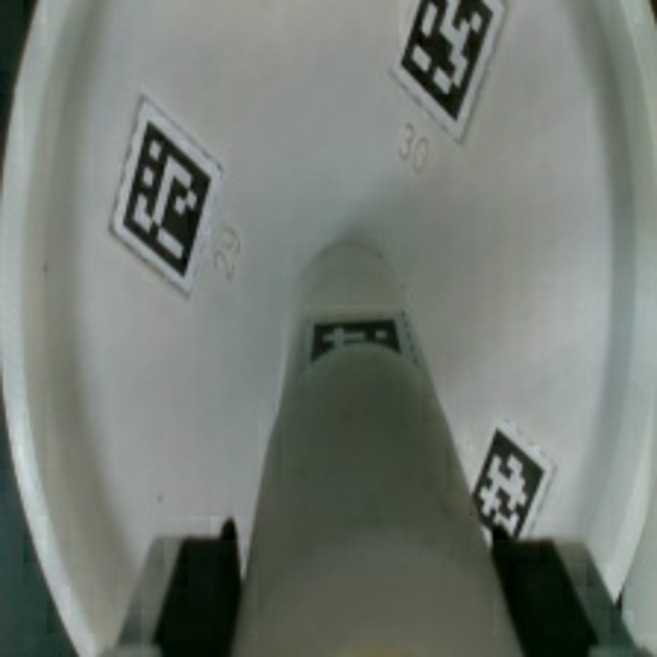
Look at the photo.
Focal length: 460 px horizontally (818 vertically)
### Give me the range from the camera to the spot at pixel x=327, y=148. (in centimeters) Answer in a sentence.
The spot at pixel x=327, y=148 has a depth from the camera of 14.1 cm.

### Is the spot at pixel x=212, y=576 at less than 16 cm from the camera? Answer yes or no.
Yes

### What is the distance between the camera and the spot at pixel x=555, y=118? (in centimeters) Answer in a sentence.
Seen from the camera, the spot at pixel x=555, y=118 lies at a depth of 14.3 cm.

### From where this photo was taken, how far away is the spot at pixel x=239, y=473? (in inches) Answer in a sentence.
The spot at pixel x=239, y=473 is at a depth of 6.2 in.

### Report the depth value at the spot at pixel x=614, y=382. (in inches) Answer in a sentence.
In this image, the depth of the spot at pixel x=614, y=382 is roughly 6.1 in.

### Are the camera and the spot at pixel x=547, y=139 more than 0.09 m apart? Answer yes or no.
Yes

